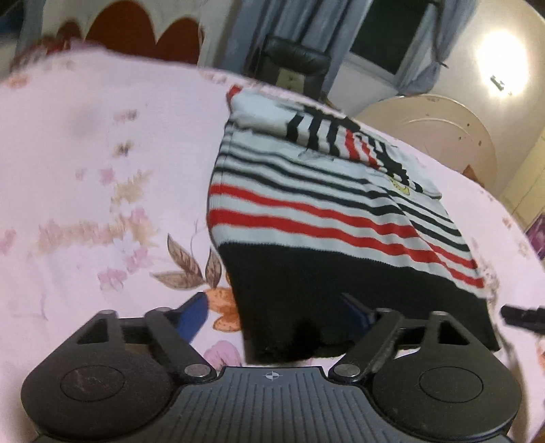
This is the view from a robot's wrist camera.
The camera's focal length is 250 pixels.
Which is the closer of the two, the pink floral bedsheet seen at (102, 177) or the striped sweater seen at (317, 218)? the pink floral bedsheet
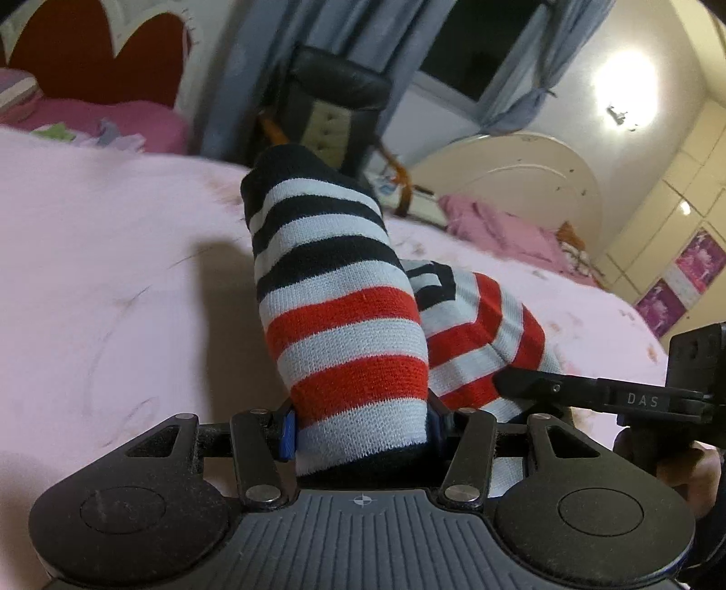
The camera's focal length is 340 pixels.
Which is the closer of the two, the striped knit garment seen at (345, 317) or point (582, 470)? point (582, 470)
